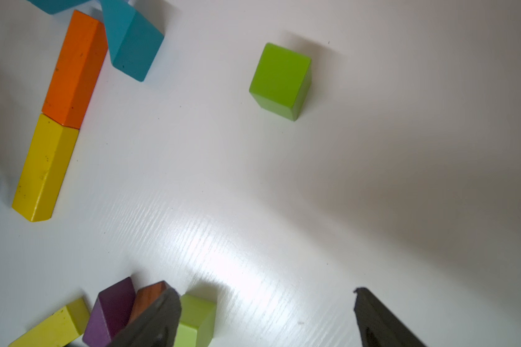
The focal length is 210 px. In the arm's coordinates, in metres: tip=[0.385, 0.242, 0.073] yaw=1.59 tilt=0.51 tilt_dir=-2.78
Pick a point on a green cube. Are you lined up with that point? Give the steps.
Green cube: at (282, 79)
Going straight down, the gripper lands at: (276, 257)
Gap right in the image ≈ 0.006 m
Gap up in the image ≈ 0.110 m
Image right, in the arm's axes = (cos(yaw), sin(yaw)) = (cos(1.59), sin(1.59)) = (-0.019, 1.000)
Image up, in the arm's axes = (-sin(yaw), cos(yaw)) = (-1.000, -0.019)
Move = gap right * image right + gap up * image up = 0.006 * (-0.019, 1.000) + 0.110 * (-1.000, -0.019) = (-0.110, 0.004) m
Target = tip + move = (0.385, 0.242) + (-0.110, 0.004) = (0.275, 0.246) m
Length of the move = sqrt((-0.110)^2 + 0.004^2) = 0.110 m
Lined up (within 0.02 m)? 0.110 >= 0.02, so no
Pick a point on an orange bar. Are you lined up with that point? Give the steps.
Orange bar: at (82, 52)
Going straight down, the gripper lands at: (276, 257)
Gap right in the image ≈ -0.165 m
Gap up in the image ≈ 0.154 m
Image right, in the arm's axes = (cos(yaw), sin(yaw)) = (cos(1.59), sin(1.59)) = (-0.019, 1.000)
Image up, in the arm's axes = (-sin(yaw), cos(yaw)) = (-1.000, -0.019)
Move = gap right * image right + gap up * image up = -0.165 * (-0.019, 1.000) + 0.154 * (-1.000, -0.019) = (-0.151, -0.168) m
Target = tip + move = (0.385, 0.242) + (-0.151, -0.168) = (0.234, 0.074) m
Length of the move = sqrt((-0.151)^2 + (-0.168)^2) = 0.226 m
Lined up (within 0.02 m)? 0.226 >= 0.02, so no
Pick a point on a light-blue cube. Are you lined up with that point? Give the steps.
Light-blue cube: at (134, 39)
Going straight down, the gripper lands at: (276, 257)
Gap right in the image ≈ -0.105 m
Gap up in the image ≈ 0.151 m
Image right, in the arm's axes = (cos(yaw), sin(yaw)) = (cos(1.59), sin(1.59)) = (-0.019, 1.000)
Image up, in the arm's axes = (-sin(yaw), cos(yaw)) = (-1.000, -0.019)
Move = gap right * image right + gap up * image up = -0.105 * (-0.019, 1.000) + 0.151 * (-1.000, -0.019) = (-0.149, -0.108) m
Target = tip + move = (0.385, 0.242) + (-0.149, -0.108) = (0.236, 0.134) m
Length of the move = sqrt((-0.149)^2 + (-0.108)^2) = 0.184 m
Lined up (within 0.02 m)? 0.184 >= 0.02, so no
